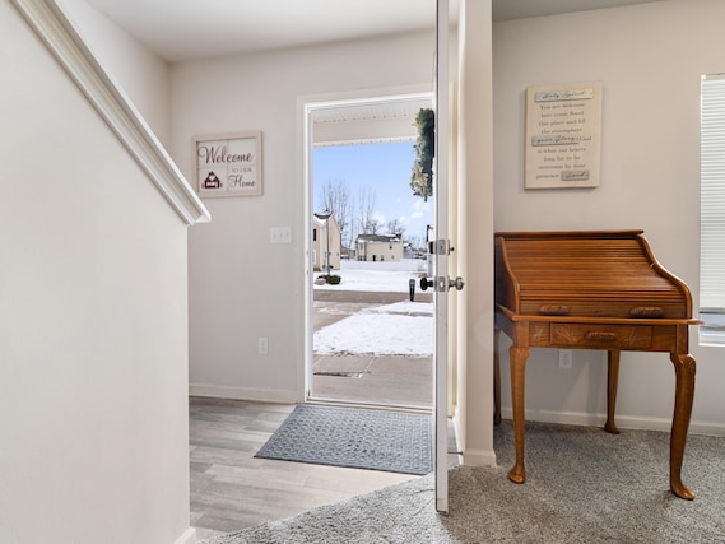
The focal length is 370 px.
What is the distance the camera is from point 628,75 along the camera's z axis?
217 cm

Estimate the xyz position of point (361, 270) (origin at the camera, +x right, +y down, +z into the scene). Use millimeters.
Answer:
(-19, -14, 4359)

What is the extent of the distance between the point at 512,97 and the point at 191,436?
281 cm

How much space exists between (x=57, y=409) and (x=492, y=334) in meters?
1.65

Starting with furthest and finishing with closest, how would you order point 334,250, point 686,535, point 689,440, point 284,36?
1. point 334,250
2. point 284,36
3. point 689,440
4. point 686,535

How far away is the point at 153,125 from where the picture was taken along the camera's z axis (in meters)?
2.70

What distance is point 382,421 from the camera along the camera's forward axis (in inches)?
94.6

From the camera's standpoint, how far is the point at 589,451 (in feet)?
6.43

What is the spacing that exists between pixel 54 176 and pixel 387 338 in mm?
3788

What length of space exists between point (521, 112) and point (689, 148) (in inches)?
37.0

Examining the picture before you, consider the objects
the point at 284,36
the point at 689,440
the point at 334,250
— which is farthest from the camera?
the point at 334,250

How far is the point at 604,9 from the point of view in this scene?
2.18m

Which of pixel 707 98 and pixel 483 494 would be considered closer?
pixel 483 494

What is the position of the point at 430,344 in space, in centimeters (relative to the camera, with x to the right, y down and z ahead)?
(75, 81, 413)

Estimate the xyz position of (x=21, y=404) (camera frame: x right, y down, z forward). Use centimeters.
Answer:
(-70, 27, 76)

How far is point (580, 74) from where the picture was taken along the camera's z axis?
221 centimetres

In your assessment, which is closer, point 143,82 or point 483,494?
point 483,494

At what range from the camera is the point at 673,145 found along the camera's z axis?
7.03 ft

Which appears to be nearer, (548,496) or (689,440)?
(548,496)

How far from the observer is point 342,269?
430 centimetres

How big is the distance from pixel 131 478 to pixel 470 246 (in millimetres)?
1601

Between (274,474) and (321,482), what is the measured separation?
244 millimetres

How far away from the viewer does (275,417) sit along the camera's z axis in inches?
96.7
